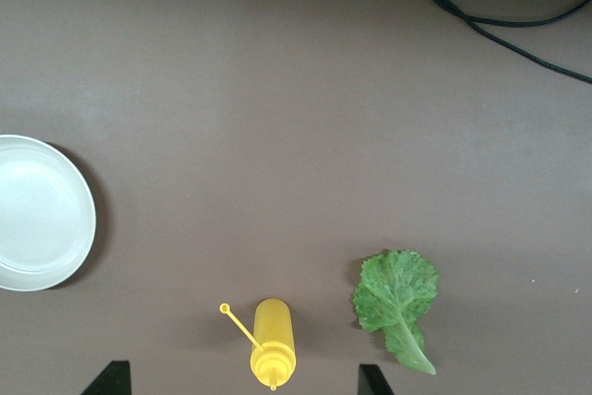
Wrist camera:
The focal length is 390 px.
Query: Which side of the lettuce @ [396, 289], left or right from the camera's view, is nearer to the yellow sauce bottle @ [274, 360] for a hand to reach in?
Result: left
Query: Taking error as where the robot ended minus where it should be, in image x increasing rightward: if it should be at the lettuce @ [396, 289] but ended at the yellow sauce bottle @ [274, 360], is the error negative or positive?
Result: negative
